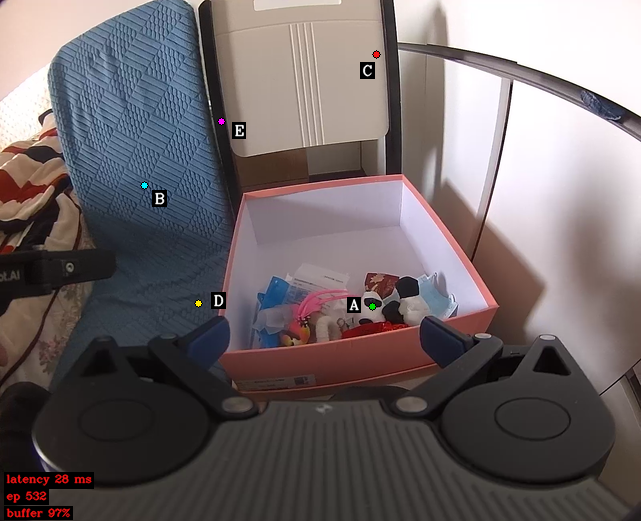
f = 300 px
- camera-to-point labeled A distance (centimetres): 37.9
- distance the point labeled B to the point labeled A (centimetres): 48.8
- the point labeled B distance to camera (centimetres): 50.6
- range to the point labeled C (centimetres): 44.6
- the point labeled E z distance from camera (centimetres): 46.0
